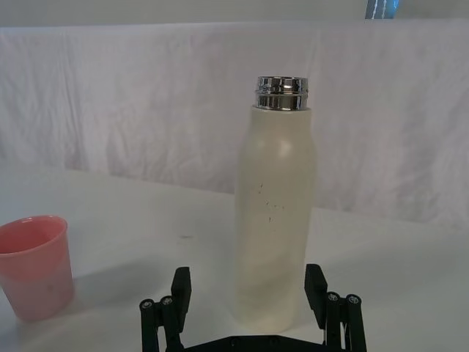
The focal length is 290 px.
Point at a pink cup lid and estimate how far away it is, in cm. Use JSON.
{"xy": [33, 266], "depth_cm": 25.3}
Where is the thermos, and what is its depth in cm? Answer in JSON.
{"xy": [275, 215], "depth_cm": 21.7}
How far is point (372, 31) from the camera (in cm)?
45.1
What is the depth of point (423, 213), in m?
0.524
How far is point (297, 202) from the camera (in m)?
0.215
